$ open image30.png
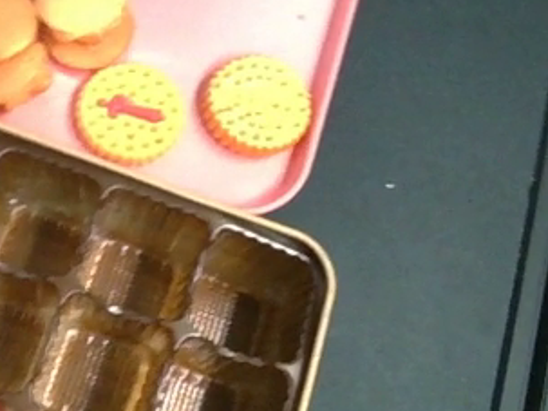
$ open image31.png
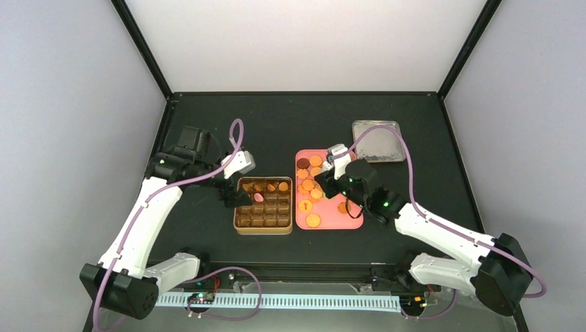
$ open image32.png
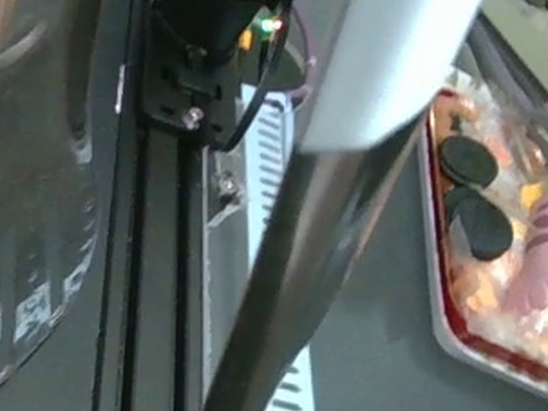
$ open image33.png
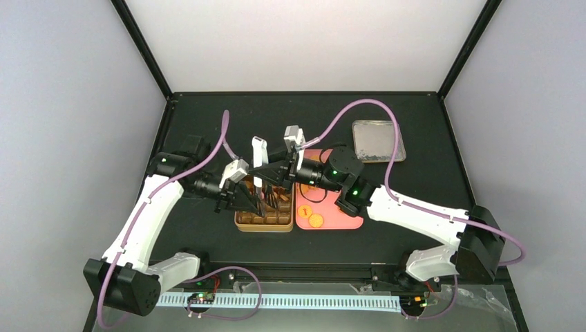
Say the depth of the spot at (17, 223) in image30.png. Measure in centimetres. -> 31.3 cm.
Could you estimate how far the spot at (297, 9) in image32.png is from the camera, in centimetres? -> 65.8 cm.
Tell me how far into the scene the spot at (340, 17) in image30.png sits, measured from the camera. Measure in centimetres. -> 38.8 cm.
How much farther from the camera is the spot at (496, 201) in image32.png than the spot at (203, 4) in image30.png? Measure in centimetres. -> 23.5 cm.
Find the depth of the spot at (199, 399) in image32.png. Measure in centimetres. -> 41.3 cm.
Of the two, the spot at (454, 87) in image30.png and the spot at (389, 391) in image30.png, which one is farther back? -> The spot at (454, 87) in image30.png.
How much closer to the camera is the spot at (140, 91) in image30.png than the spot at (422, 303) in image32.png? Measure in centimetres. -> 20.1 cm.
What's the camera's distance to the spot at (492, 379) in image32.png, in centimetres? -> 54.6 cm.
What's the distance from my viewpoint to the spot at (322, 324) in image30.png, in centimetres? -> 28.5 cm.
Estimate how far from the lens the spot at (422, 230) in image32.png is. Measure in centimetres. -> 59.4 cm.
